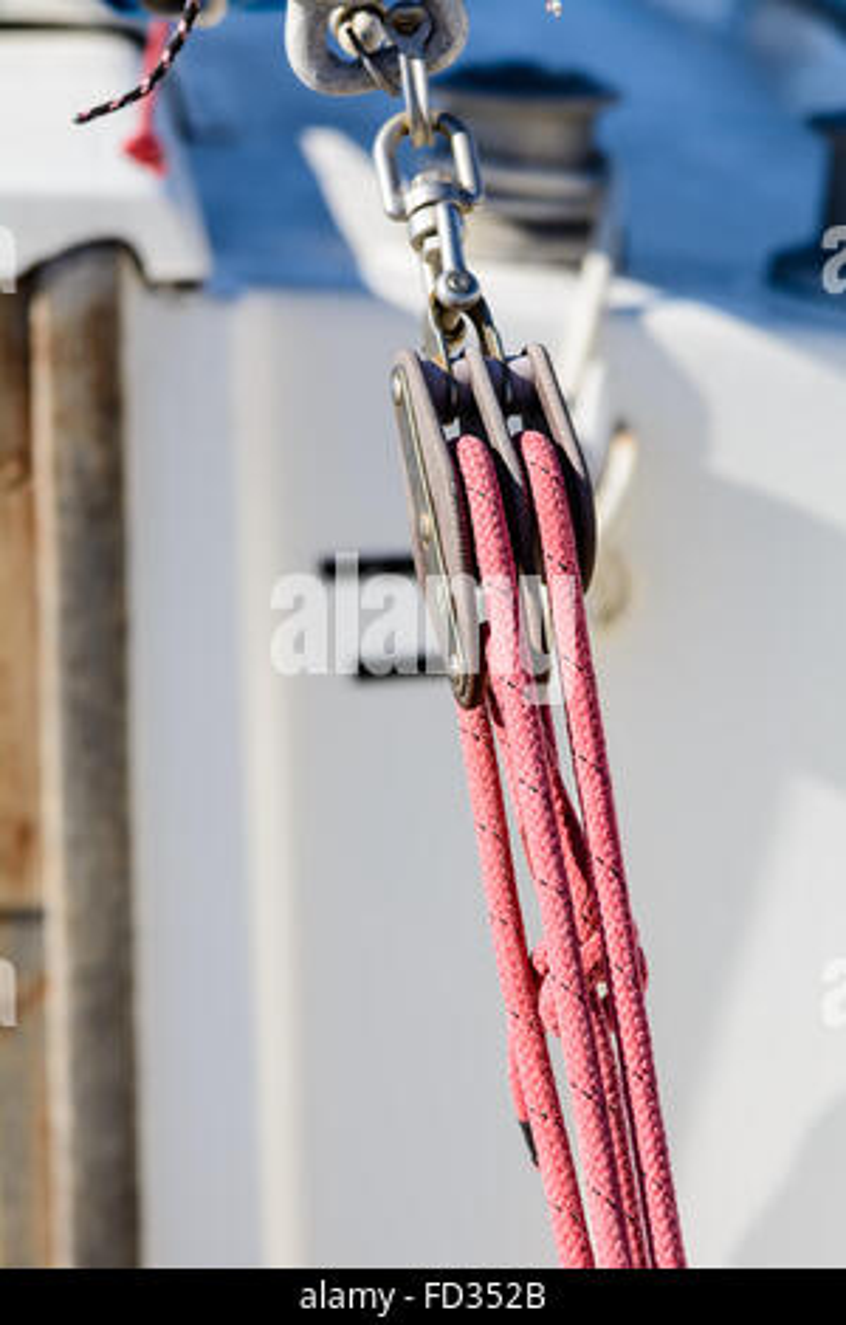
From where this photo was taken, how far away is the pink rope at (x=571, y=903)? Measure in centimetres. Reply in plain English.
It's roughly 77.9 centimetres from the lens.
